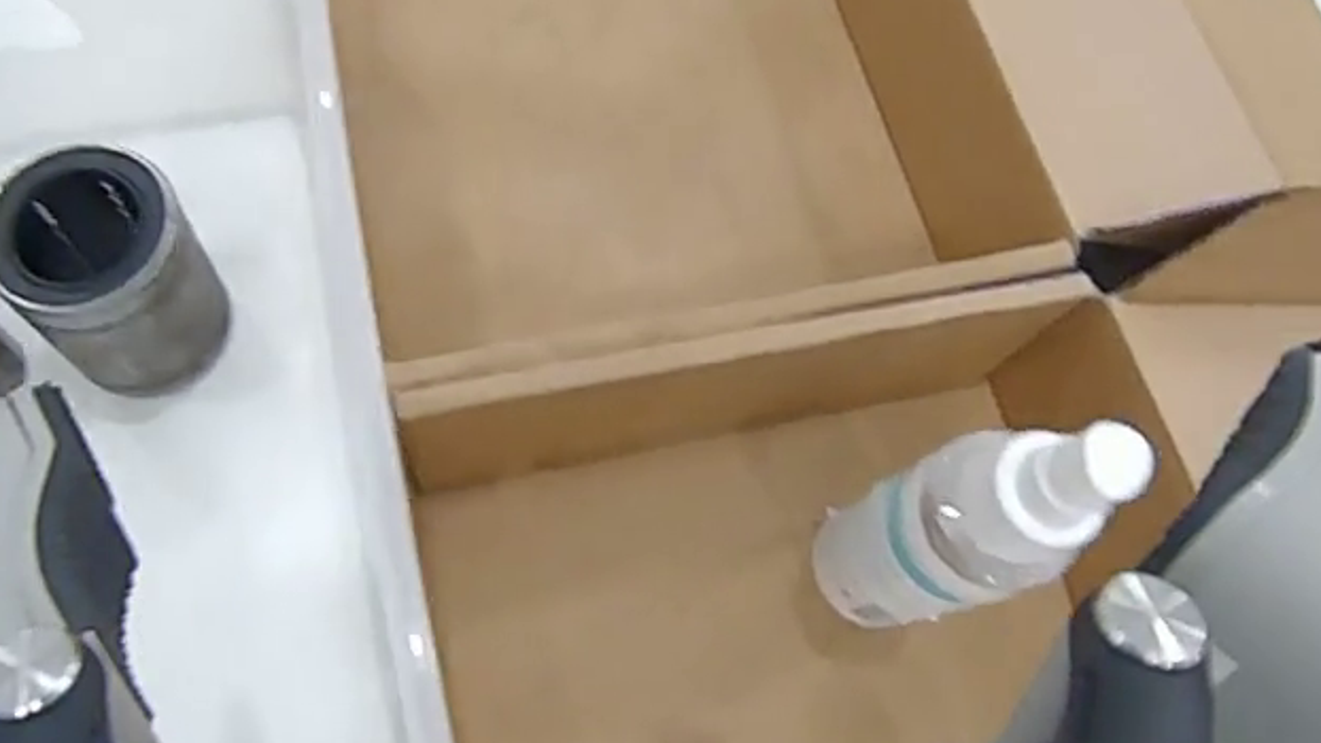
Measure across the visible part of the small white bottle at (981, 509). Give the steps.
True size ≈ 4.0 cm
Edge pixels: (955, 438), (1013, 595)
Apparent size = √((1013 − 955)² + (595 − 438)²) = 167 px
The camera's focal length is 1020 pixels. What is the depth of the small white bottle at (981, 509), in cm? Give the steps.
Depth = focal length × true size / apparent size = 1020 × 4.0 / 167 = 24.4 cm
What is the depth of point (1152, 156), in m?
0.375
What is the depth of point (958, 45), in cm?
35.1
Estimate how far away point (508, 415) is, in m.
0.279
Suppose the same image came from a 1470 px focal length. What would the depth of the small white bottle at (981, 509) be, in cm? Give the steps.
Depth = focal length × true size / apparent size = 1470 × 4.0 / 167 = 35.2 cm
